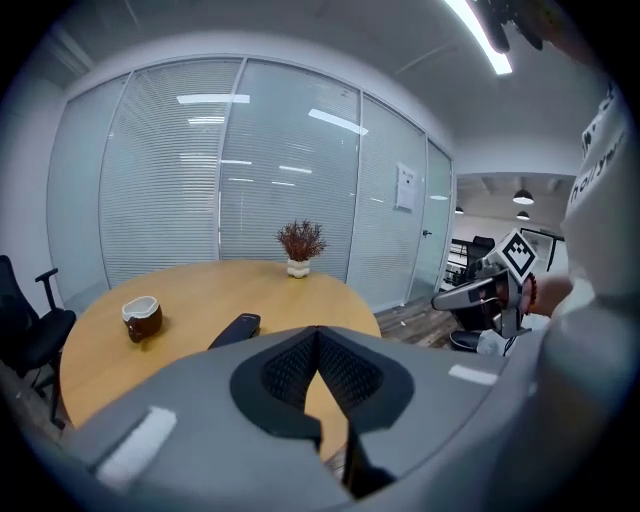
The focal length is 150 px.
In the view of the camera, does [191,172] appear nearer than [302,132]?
Yes

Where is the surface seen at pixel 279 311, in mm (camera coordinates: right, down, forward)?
(-111, 167, 418)

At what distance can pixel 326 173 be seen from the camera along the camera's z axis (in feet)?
3.686

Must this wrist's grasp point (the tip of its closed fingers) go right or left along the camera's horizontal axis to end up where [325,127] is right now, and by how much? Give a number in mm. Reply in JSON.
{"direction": "right", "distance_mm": 58}

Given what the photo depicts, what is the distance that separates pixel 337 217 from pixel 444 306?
44.23 inches

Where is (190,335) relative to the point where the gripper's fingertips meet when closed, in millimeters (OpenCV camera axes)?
(-298, 132, 149)

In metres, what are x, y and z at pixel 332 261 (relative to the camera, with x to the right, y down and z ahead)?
(0.131, 0.061, 1.314)

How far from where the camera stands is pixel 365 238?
1.407m

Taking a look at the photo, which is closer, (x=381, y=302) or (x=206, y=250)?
(x=206, y=250)

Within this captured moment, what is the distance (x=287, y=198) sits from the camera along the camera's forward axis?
3.449ft

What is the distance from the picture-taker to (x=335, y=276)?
4.472 feet

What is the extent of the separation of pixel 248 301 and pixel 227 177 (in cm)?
86.7

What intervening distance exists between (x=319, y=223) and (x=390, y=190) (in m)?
0.890

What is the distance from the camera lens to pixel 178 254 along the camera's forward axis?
81.6 centimetres

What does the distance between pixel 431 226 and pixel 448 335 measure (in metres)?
1.479

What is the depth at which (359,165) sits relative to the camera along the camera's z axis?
1216 mm

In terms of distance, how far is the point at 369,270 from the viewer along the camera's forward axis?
1521 mm

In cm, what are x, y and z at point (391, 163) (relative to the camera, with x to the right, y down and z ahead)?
(78.2, -96.6, 136.1)

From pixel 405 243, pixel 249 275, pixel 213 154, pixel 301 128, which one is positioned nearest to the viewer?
pixel 249 275

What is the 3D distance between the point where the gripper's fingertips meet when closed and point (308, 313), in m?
0.337

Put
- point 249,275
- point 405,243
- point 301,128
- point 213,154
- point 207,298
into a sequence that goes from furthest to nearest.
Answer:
point 405,243 > point 301,128 > point 213,154 > point 249,275 > point 207,298

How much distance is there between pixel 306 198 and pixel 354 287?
3.182 ft

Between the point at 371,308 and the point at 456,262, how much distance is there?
2264mm

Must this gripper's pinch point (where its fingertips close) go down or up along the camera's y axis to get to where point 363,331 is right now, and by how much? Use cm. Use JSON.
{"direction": "down", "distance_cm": 14.4}

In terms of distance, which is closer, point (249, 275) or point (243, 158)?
point (249, 275)

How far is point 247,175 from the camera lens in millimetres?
904

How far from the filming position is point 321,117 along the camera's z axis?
99.0 centimetres
